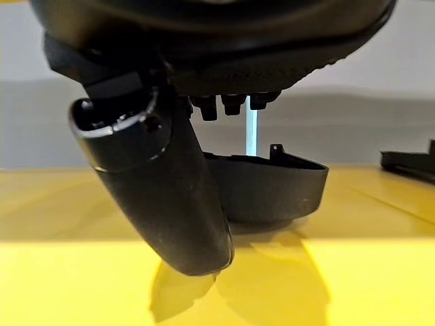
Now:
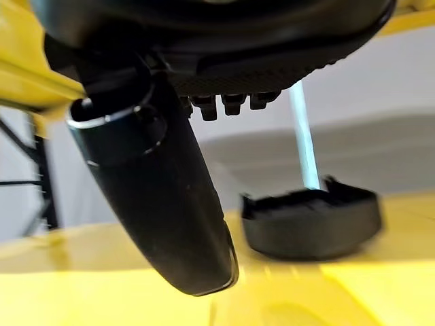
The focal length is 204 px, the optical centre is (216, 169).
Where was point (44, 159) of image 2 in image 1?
out of view
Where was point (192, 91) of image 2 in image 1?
on the gripper
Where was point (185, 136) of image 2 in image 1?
on the gripper
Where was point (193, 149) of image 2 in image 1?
on the gripper
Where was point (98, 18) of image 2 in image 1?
on the gripper
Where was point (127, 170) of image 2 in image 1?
on the gripper
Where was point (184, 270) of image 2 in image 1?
on the gripper
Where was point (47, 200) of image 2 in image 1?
out of view
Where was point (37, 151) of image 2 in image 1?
out of view
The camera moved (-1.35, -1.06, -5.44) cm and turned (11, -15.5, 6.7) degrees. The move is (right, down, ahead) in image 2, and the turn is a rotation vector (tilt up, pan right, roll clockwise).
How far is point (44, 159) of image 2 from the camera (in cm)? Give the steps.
Match in image 1: out of view, so can't triangulate
Depth ≈ 76.1 cm
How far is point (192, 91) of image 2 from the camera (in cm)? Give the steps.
Match in image 1: it moves with the camera, so can't triangulate
Depth ≈ 8.1 cm
